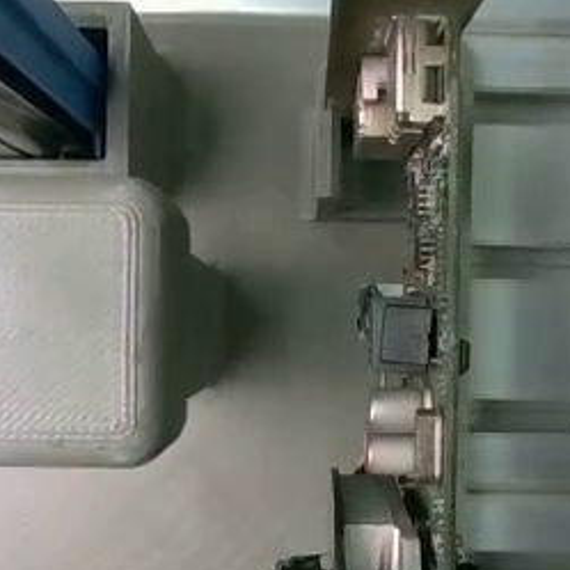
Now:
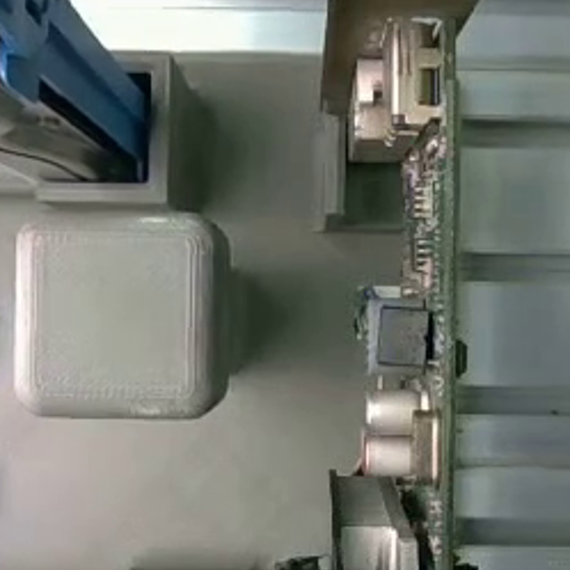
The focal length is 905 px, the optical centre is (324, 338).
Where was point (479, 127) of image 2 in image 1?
[493, 101]
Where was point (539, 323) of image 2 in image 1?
[562, 327]
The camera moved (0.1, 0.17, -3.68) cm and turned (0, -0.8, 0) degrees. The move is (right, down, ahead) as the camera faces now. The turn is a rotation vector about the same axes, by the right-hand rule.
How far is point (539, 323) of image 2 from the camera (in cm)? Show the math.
Same point in image 1: (562, 327)
Lens distortion: small
Corrected for the turn = (562, 327) rotated by (0, 0.8, 0) degrees = (576, 327)
Parallax in x = 576 − 539 = 37 px
Pixels from centre = 576 − 324 = 252 px
Depth = (focal length × move right − pixels from centre × move ahead) ÷ parallax = (905 × 0.1 − 252 × (-3.68)) ÷ 37 = (90.5 − (-927.36)) ÷ 37 = 1017.86 ÷ 37 = 27.5 cm
